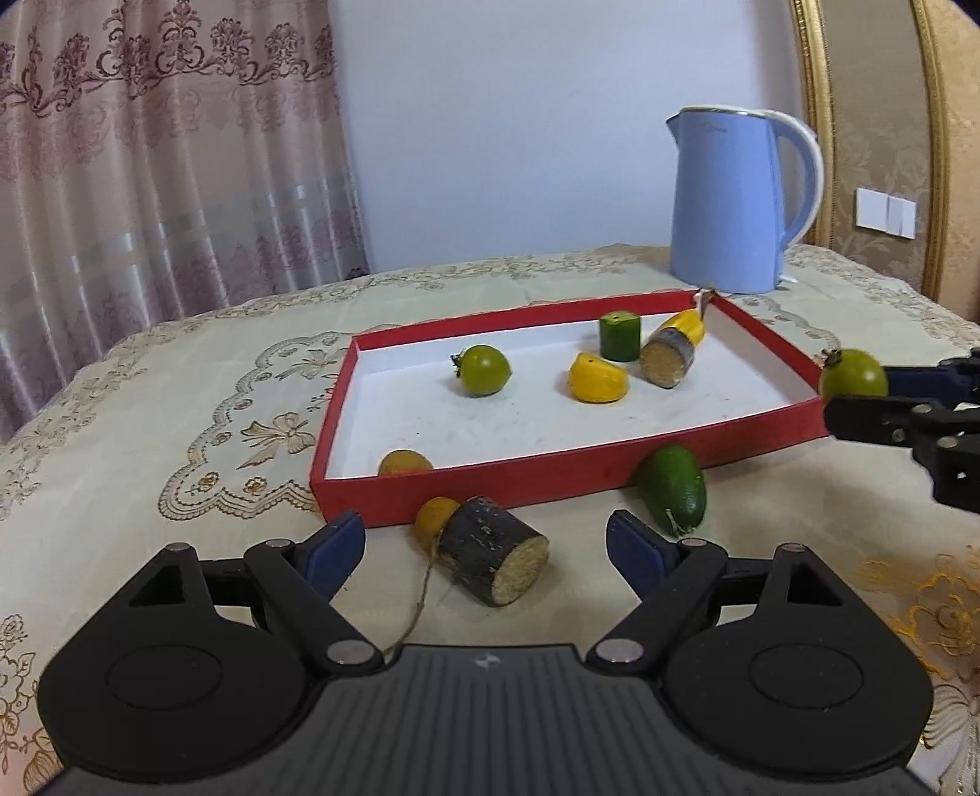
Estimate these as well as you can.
The camera depth at the green avocado is 19.8 centimeters.
Comparing the blue kettle with the red tray, the nearer to the camera is the red tray.
The distance from the camera to the yellow fruit at <593, 379> is 29.3 centimeters.
